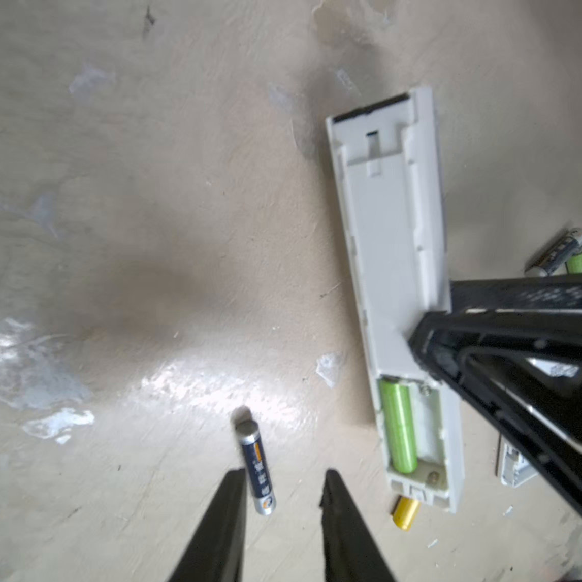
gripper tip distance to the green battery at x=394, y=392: 0.07 m.
